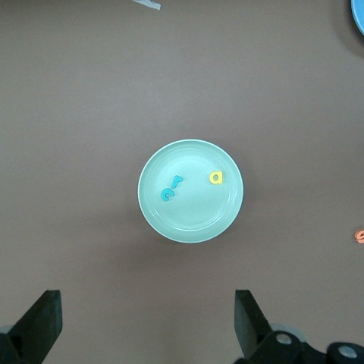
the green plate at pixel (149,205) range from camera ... 56cm
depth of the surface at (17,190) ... 56cm
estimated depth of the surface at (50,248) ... 58cm
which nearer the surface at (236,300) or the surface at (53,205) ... The surface at (236,300)
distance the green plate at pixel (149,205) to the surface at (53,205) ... 19cm
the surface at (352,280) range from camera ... 62cm
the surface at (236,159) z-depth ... 57cm
